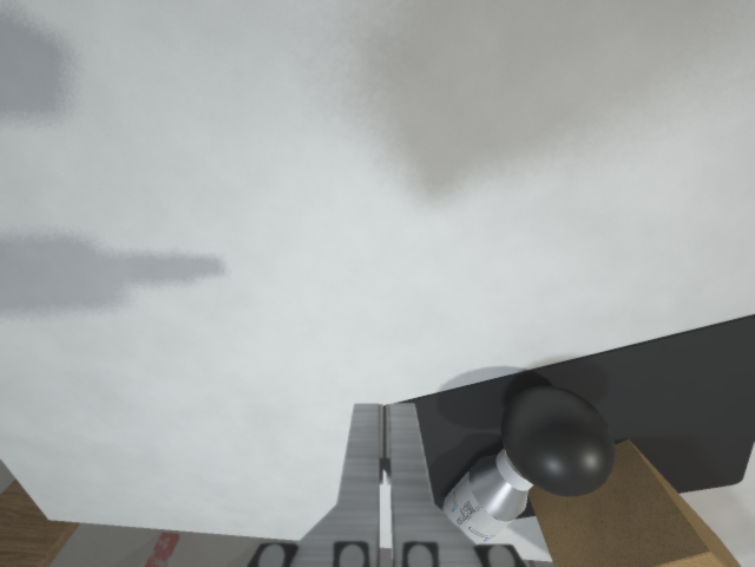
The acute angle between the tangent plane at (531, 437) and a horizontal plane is 66 degrees.
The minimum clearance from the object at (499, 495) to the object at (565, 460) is 12 millimetres.
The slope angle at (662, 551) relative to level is 90 degrees.
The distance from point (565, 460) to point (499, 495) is 87 millimetres.
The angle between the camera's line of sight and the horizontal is 61 degrees.
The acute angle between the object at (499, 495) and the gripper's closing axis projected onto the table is 69 degrees.
